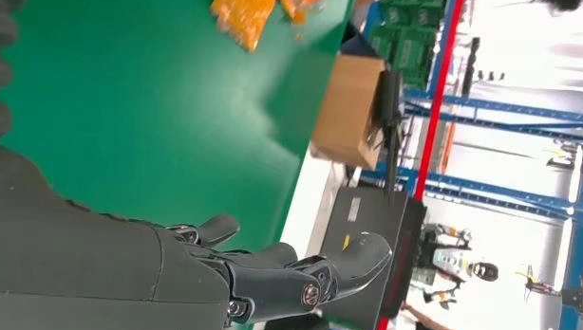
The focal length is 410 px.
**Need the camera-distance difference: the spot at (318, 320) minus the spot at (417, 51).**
-167.2cm

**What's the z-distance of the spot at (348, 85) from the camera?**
88.6cm

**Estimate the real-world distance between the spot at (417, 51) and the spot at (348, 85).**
194.2cm

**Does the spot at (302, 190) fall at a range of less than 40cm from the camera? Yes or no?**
no

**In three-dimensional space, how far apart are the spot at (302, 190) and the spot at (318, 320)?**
31.0cm

